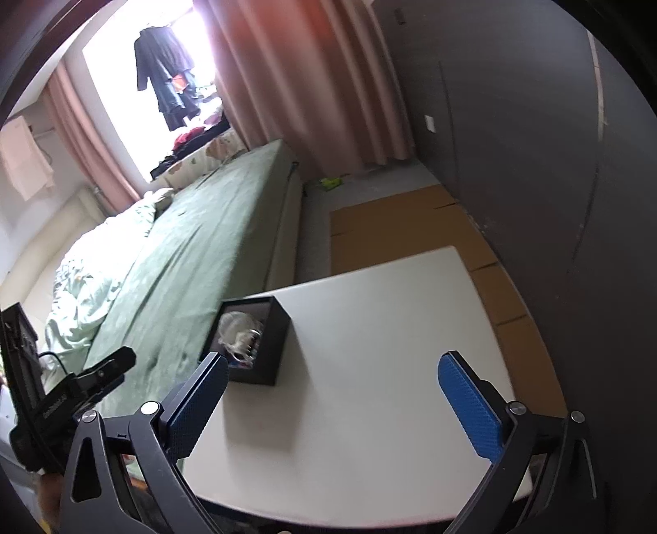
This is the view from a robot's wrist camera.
Operator: what is distance between the surface at (x=137, y=165) and the surface at (x=424, y=89)
Report lengths in m.
Robot: 2.080m.
Operator: what is distance between the surface at (x=478, y=179) and the surface at (x=496, y=234)
Report lengths in m.
Robot: 0.214m.
Operator: what is distance between the surface at (x=513, y=355) and the surface at (x=194, y=127)
Report lengths in m.
Robot: 2.636m.
Operator: how far away is the surface at (x=194, y=127) from the camera in this shot
Report lengths in m.
Robot: 1.716m.
Operator: Which is closer to the camera if you compare the surface at (x=424, y=89) and the surface at (x=137, y=165)?
Robot: The surface at (x=424, y=89).
Operator: Is the surface at (x=513, y=355) more in the foreground than the surface at (x=247, y=113)? Write 1 for yes and 0 for no.
Robot: 1
Operator: Depth of the surface at (x=478, y=179) from the viewer, in m?
Robot: 0.775m.
